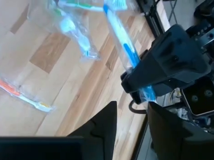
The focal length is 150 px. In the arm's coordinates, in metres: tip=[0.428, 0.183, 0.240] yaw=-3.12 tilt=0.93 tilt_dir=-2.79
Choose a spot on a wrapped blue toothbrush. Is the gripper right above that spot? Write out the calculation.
Wrapped blue toothbrush: pixel (120, 38)
Spot straight below the gripper: (14, 83)
Gap right in the image ≈ 0.031 m
Gap up in the image ≈ 0.058 m
Image right, in the arm's axes = (cos(yaw), sin(yaw)) = (cos(-3.12), sin(-3.12)) = (-1.000, -0.022)
Image up, in the arm's axes = (-sin(yaw), cos(yaw)) = (0.022, -1.000)
Move = gap right × image right + gap up × image up = 0.031 × (-1.000, -0.022) + 0.058 × (0.022, -1.000) = (-0.030, -0.059) m
New position = tip + move = (0.428, 0.183) + (-0.030, -0.059) = (0.398, 0.124) m
Length of the move = √((-0.030)² + (-0.059)²) = 0.066 m
Lined up (within 0.02 m)? 0.066 ≥ 0.02, so no
